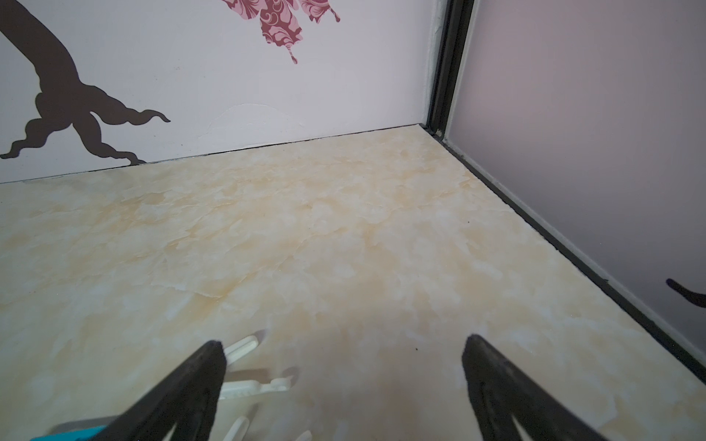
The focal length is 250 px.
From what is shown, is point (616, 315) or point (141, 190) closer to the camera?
point (616, 315)

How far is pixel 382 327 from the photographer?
0.656 feet

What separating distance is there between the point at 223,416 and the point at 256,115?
423 mm

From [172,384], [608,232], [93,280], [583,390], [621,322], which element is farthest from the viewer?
[608,232]

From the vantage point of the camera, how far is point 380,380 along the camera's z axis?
0.173 m

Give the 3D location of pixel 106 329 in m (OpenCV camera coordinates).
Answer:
(-0.202, 0.090, 0.208)

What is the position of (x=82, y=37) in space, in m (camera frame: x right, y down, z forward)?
(-0.375, -0.236, 0.350)

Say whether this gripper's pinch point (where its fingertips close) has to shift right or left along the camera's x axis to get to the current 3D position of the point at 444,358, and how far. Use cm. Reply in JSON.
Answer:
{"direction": "right", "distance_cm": 7.1}

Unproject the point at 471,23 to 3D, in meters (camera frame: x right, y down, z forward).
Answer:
(0.207, -0.297, 0.408)

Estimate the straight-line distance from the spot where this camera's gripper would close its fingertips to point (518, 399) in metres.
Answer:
0.054

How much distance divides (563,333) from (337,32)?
47.0cm

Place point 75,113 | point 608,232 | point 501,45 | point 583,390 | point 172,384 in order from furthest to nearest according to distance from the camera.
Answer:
point 75,113, point 501,45, point 608,232, point 583,390, point 172,384

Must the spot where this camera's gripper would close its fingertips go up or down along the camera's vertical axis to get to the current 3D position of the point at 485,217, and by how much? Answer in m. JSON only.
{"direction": "up", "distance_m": 0.049}

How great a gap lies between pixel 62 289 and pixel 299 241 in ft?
0.758

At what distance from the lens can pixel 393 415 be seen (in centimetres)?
15.8

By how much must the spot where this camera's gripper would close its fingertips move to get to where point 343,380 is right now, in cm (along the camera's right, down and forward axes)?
(-0.2, 5.7, 7.8)

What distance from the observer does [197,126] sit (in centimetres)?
44.2

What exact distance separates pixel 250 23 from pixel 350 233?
35.1 cm

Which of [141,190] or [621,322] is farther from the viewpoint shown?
[141,190]

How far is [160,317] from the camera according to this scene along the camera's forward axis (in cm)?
21.4

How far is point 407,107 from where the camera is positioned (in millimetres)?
508

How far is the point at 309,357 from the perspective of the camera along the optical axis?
0.186m

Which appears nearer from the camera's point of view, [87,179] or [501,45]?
[501,45]

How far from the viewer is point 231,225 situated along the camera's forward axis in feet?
0.988

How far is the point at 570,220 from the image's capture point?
0.308 m

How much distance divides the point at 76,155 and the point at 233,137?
0.254m

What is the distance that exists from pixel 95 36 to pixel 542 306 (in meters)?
0.626
